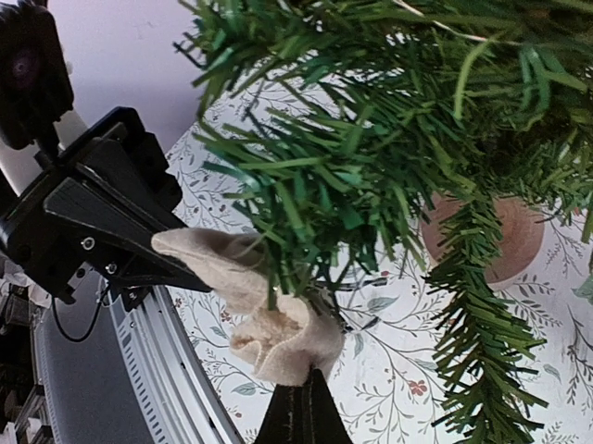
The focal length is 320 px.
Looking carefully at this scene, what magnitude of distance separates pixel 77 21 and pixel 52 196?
53.8 cm

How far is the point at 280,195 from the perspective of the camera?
0.080 m

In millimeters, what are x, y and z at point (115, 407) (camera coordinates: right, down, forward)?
(-294, 301, 388)

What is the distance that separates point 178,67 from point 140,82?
0.277 feet

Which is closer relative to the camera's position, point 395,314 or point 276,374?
point 276,374

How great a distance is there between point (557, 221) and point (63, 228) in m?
0.367

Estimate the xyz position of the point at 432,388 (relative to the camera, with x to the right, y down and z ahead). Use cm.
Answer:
(11.6, 14.6, 23.2)

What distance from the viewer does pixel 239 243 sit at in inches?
3.93

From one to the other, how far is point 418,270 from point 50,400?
807 mm

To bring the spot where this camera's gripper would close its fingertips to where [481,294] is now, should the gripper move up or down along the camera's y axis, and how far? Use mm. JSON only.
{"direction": "up", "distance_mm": 21}

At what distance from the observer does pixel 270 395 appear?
0.974ft

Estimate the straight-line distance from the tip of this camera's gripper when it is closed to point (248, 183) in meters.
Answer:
0.065

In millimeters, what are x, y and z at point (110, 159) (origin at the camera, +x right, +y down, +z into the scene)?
(-82, -27, 120)

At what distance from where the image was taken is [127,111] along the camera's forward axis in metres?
0.150

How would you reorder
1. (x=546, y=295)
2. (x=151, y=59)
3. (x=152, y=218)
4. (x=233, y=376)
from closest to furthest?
1. (x=152, y=218)
2. (x=546, y=295)
3. (x=233, y=376)
4. (x=151, y=59)

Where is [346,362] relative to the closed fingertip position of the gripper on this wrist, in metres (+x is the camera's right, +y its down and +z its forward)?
(0.044, 0.083, 0.185)

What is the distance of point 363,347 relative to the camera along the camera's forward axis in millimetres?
277

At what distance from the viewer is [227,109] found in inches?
21.97

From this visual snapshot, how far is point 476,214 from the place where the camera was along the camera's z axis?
0.140 m

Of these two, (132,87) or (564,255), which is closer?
(564,255)

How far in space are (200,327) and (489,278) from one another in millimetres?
332

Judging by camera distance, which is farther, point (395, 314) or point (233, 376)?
point (233, 376)

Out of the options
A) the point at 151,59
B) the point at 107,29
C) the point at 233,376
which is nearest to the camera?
the point at 233,376

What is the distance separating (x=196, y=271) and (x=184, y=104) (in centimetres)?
62.9

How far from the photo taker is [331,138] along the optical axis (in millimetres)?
82

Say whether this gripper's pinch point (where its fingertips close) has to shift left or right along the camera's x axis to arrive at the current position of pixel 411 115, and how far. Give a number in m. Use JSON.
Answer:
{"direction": "right", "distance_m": 0.032}

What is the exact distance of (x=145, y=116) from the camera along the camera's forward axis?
588mm
